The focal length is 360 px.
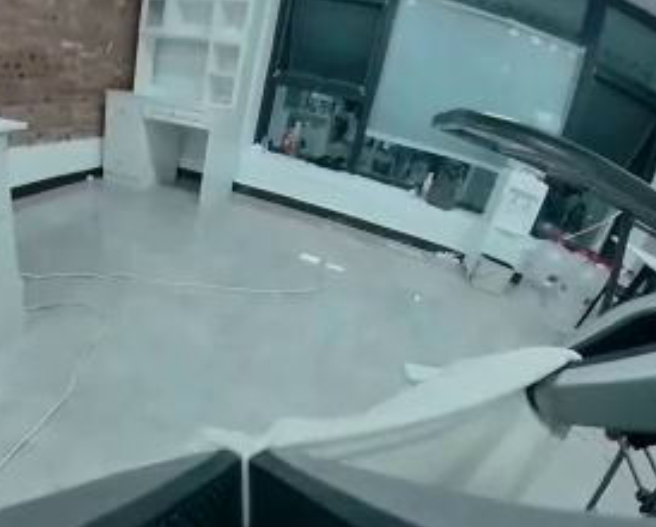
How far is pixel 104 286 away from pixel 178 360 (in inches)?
21.77

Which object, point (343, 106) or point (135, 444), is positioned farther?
point (343, 106)

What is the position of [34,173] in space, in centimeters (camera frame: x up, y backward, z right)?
(66.3, -193.8, -199.7)

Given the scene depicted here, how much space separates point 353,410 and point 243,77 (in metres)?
2.440

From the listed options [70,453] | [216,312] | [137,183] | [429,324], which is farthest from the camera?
[137,183]

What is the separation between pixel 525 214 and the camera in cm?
257.0

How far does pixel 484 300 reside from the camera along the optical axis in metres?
2.473

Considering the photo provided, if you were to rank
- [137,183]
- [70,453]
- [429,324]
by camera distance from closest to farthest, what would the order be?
[70,453] → [429,324] → [137,183]

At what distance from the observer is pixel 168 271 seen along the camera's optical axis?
5.301 feet

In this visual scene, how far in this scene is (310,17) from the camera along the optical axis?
2.828 metres

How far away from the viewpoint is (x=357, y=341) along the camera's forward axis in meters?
1.580

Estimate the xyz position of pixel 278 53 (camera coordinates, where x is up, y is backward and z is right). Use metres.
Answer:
(1.845, -2.915, -0.359)

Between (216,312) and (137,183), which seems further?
(137,183)

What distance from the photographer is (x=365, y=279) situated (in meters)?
2.197

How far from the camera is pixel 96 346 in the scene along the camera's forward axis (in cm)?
104.1

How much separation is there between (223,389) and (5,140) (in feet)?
3.265

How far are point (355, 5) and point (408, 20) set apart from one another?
449 mm

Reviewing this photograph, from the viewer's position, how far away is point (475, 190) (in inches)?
125.85

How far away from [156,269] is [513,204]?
240.1cm

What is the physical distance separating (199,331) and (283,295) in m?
0.528

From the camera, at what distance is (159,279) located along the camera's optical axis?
1.532 metres

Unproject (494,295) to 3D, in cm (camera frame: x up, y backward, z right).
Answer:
(-22.5, -261.1, 120.9)

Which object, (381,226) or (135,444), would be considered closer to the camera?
(135,444)
